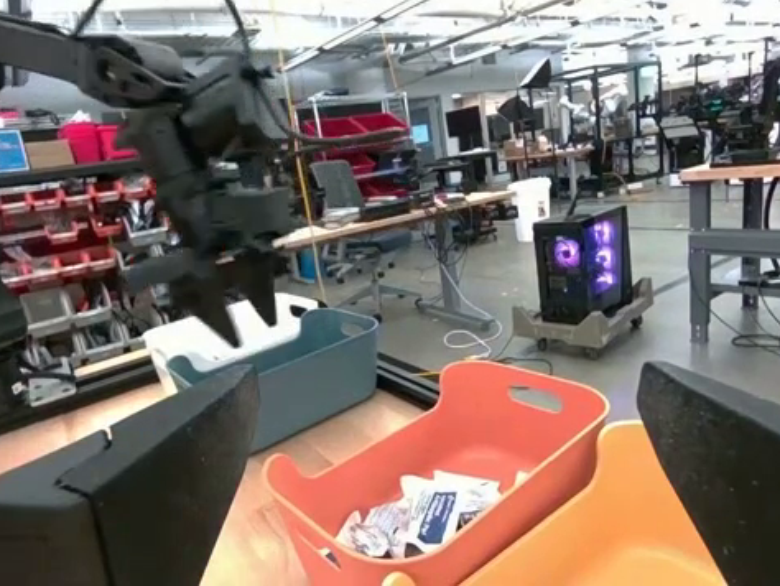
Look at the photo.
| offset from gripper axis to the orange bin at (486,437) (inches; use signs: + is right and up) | +2.5, -8.3 |
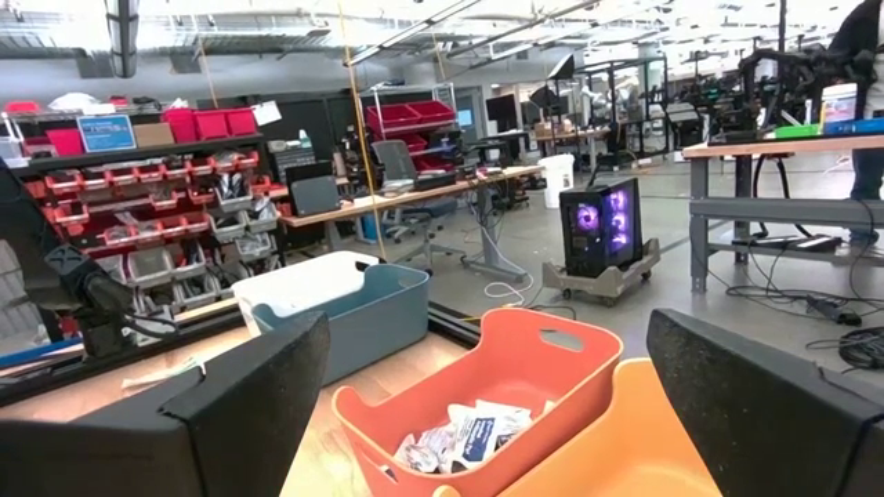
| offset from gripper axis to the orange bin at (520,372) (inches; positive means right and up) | +2.5, -8.3 |
